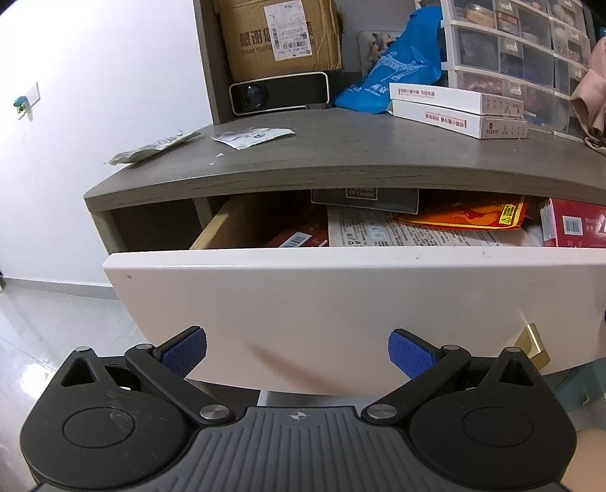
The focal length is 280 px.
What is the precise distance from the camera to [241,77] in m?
0.491

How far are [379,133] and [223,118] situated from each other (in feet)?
1.213

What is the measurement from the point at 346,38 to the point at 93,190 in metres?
0.640

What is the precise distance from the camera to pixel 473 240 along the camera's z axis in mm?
201

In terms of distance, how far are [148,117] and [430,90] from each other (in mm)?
819

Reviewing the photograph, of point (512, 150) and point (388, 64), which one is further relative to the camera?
point (388, 64)

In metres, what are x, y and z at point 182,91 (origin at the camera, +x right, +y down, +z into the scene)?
(-0.343, -0.502, 0.674)

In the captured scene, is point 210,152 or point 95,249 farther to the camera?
point 95,249

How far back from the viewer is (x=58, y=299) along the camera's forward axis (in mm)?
1324

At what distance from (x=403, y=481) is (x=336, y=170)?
0.588 ft

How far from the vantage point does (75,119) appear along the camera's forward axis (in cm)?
72.5

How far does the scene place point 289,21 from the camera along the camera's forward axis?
398mm

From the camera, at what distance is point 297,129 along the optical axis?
1.051 feet

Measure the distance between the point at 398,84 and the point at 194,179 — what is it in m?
0.315

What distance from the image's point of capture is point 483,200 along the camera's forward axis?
0.204 m

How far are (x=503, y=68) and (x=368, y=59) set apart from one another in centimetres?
34.0

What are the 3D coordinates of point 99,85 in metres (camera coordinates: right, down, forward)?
(-0.690, -0.612, 0.652)

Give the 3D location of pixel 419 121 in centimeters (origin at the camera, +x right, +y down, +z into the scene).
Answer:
(16.2, -18.8, 32.1)

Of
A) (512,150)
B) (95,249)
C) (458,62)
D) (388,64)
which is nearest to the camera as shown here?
(512,150)

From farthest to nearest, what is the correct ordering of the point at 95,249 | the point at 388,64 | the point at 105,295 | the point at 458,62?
the point at 105,295
the point at 95,249
the point at 388,64
the point at 458,62

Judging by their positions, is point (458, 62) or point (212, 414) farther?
point (458, 62)

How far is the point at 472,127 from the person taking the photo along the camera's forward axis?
24.4 centimetres

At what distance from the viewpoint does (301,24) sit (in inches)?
15.77
